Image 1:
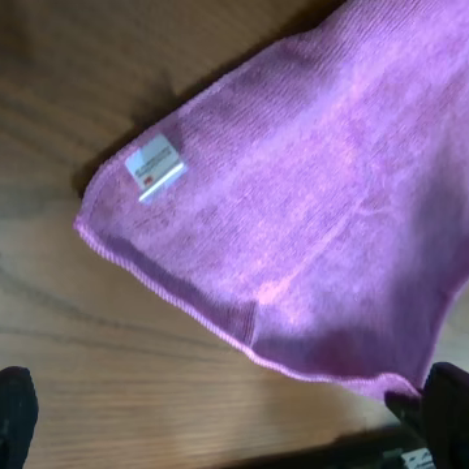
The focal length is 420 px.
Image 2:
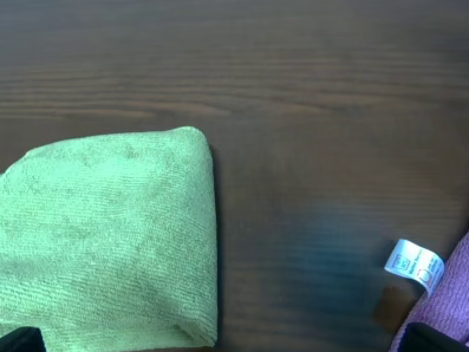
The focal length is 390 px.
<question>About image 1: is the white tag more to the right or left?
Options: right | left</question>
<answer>left</answer>
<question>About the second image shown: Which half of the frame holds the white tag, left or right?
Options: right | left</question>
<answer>right</answer>
